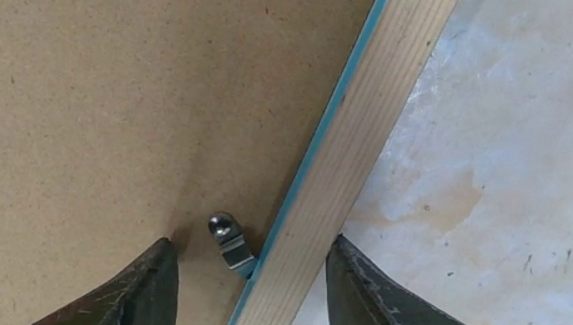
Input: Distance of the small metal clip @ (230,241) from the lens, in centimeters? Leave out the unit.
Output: 15
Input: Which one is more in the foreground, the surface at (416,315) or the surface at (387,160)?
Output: surface at (416,315)
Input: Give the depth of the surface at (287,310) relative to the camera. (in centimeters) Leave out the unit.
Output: 16
